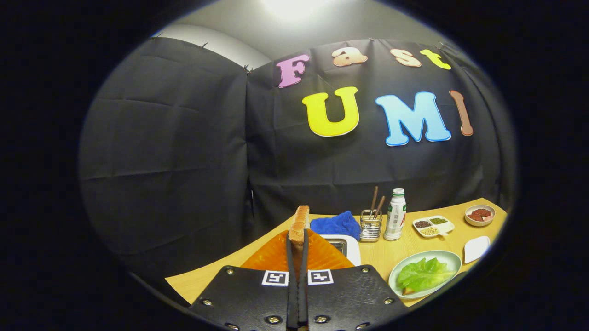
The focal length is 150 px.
Question: Give me the difference in range between the spot at (199, 165) and the worktop @ (391, 250), the first being farther.
Answer: 33.4cm

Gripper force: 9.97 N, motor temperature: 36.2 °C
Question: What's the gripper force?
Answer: The gripper force is 9.97 N.

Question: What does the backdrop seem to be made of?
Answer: Black fabric.

Question: How far away does the toaster @ (346, 246) sit from the point where this was shot?
Answer: 19.5cm

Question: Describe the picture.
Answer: A fisheye view shows a gripper holding what looks like a slice of bread over a wooden table with a bowl of leafy greens, a bottle and other items, in front of a black curtain with colourful letters.

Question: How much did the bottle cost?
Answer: Can't tell from the photo.

